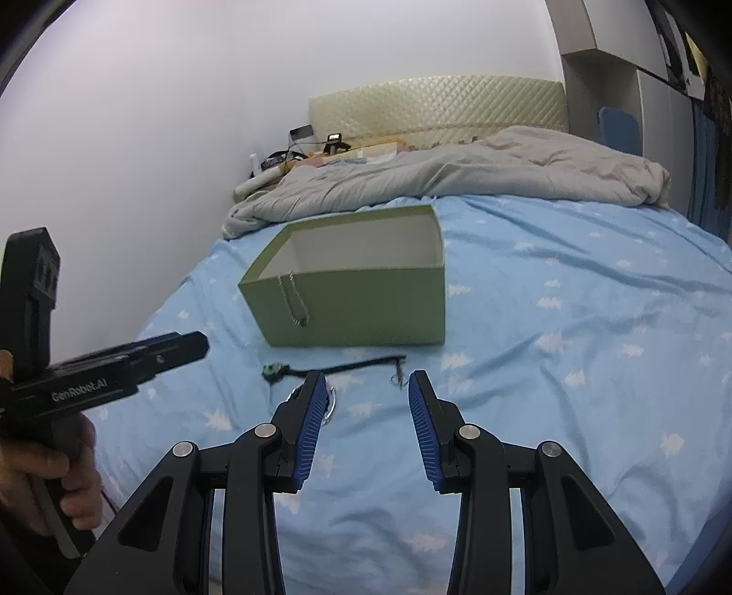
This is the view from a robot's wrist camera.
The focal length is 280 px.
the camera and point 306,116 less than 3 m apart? Yes.
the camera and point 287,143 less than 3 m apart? Yes.
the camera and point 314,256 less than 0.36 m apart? No.
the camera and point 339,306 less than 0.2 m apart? No.
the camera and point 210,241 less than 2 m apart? Yes.
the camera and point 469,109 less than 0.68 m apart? No.
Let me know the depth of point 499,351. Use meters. Point 499,351 sits about 0.29 m away.
